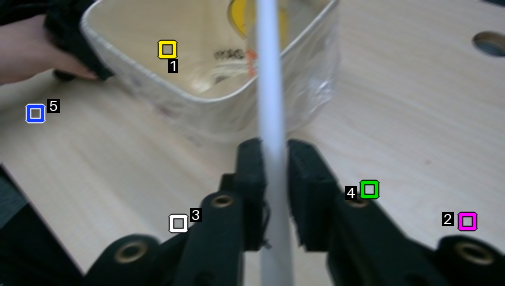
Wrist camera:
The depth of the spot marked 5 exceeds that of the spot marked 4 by 8 cm.
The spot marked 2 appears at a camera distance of 24 cm.
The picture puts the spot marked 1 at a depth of 27 cm.
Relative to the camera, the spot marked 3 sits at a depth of 26 cm.
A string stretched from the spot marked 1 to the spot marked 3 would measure 18 cm.
